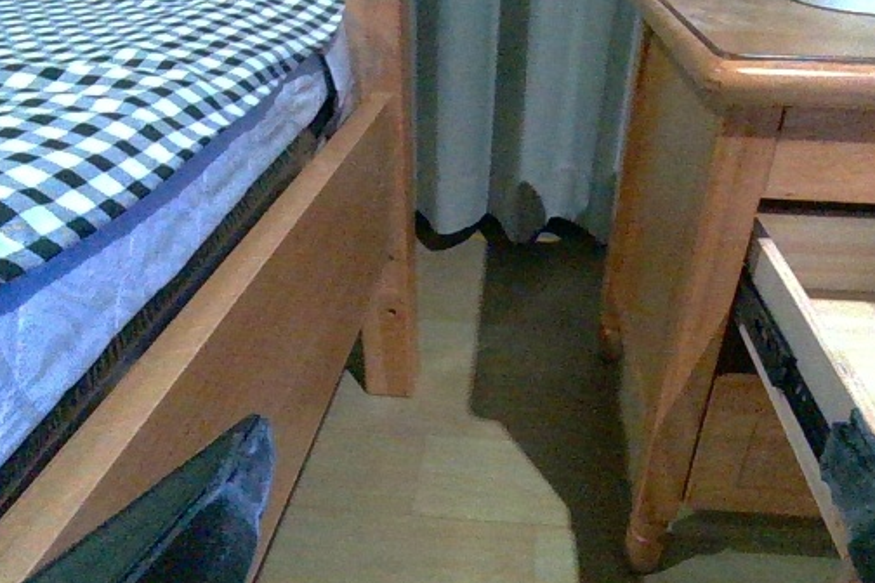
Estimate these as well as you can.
What is the distance that the fingertips are from the checked cover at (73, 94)?
=> Roughly 32 cm.
